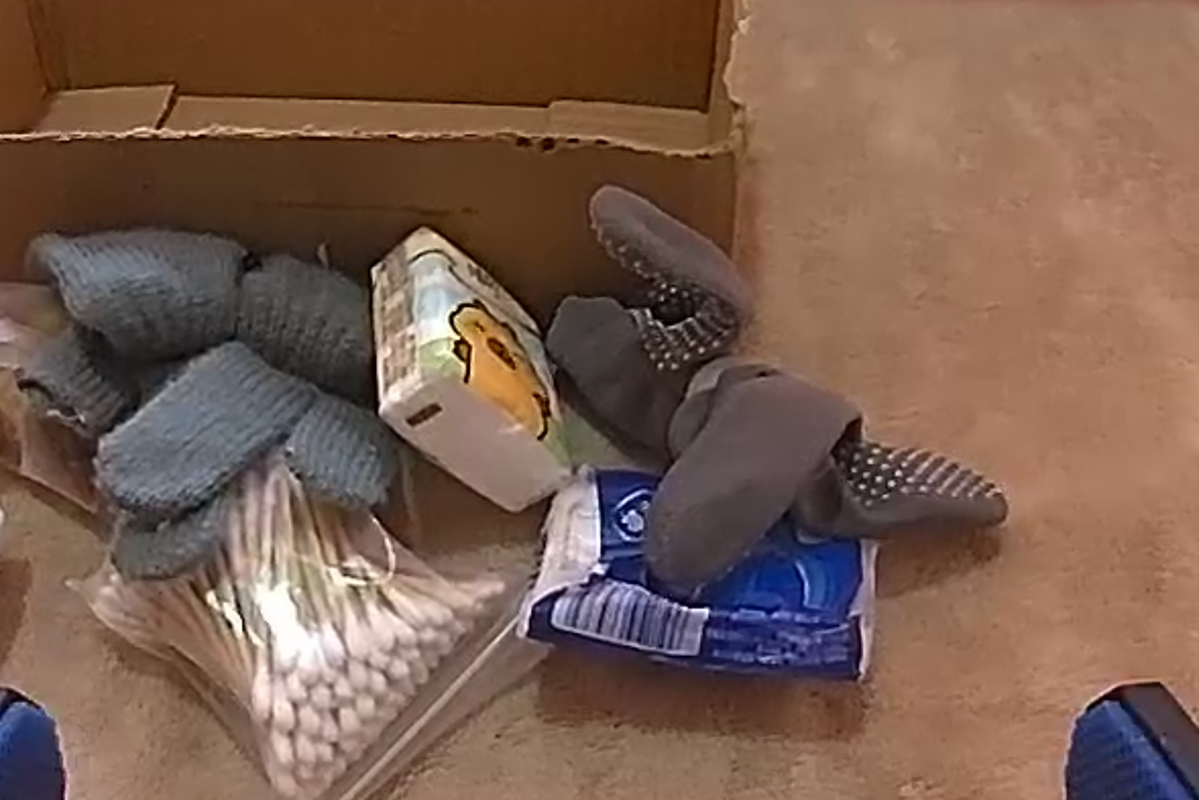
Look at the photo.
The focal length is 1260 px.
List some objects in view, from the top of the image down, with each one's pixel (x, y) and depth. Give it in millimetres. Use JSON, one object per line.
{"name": "gray sock", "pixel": [143, 294], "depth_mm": 297}
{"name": "gray sock", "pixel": [693, 308], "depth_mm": 324}
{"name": "gray sock", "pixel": [314, 322], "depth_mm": 310}
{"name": "gray sock", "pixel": [597, 347], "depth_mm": 320}
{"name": "gray sock", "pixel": [68, 375], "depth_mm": 297}
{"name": "gray sock", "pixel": [226, 408], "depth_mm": 285}
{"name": "gray sock", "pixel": [748, 438], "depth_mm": 265}
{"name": "gray sock", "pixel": [338, 450], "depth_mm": 284}
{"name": "gray sock", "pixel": [864, 489], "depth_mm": 279}
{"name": "blue tissue pack", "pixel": [801, 605], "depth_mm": 254}

